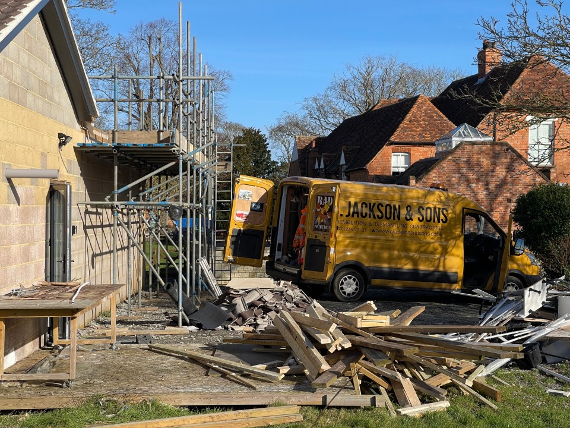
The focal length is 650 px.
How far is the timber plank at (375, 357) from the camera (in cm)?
719.5
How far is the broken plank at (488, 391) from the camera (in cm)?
703.1
